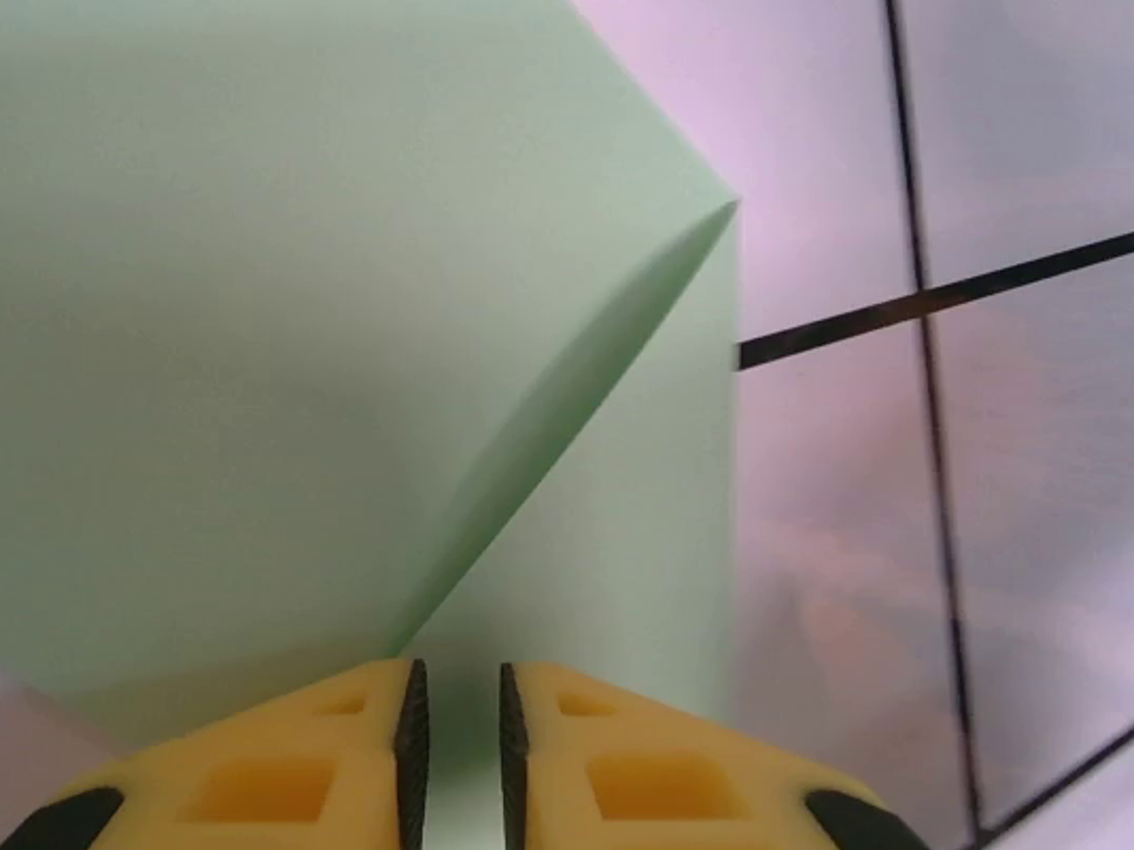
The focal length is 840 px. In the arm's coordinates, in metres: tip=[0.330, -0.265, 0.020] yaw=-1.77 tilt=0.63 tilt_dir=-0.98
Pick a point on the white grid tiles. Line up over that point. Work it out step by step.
White grid tiles: pixel (1031, 115)
Going straight down, the gripper lands at: (429, 673)
Error right in the picture ≈ 0.115 m
Error up in the picture ≈ 0.082 m
Picture right, in the arm's axes = (cos(yaw), sin(yaw)) = (cos(-1.77), sin(-1.77)) = (-0.198, -0.980)
Picture up, in the arm's axes = (-sin(yaw), cos(yaw)) = (0.980, -0.198)
Move = error right * picture right + error up * picture up = 0.115 * (-0.198, -0.980) + 0.082 * (0.980, -0.198) = (0.058, -0.129) m
New position = tip + move = (0.330, -0.265) + (0.058, -0.129) = (0.388, -0.394) m
Length of the move = sqrt(0.058^2 + (-0.129)^2) = 0.141 m
Lined up to begin with (within 0.02 m)? 0.141 >= 0.02, so no
